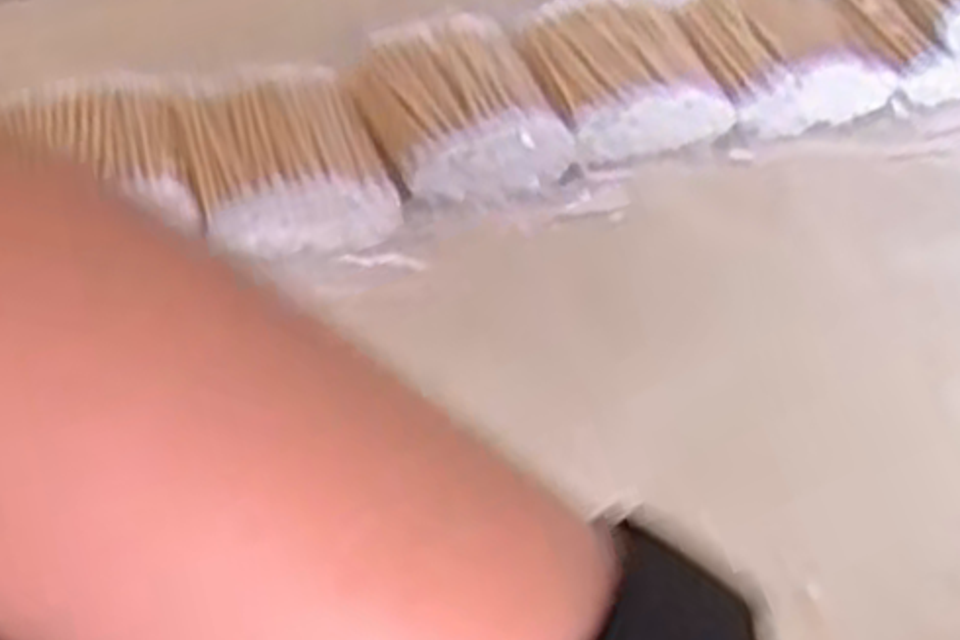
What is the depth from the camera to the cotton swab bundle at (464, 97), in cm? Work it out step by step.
Edges: (403, 24), (511, 194)
Physical size across the view ≈ 7.2 cm
Size in pixels = √((511 − 403)² + (194 − 24)²) = 201 px
Focal length ≈ 1530 px
Depth = focal length × physical size / size in pixels = 1530 × 7.2 / 201 = 54.8 cm
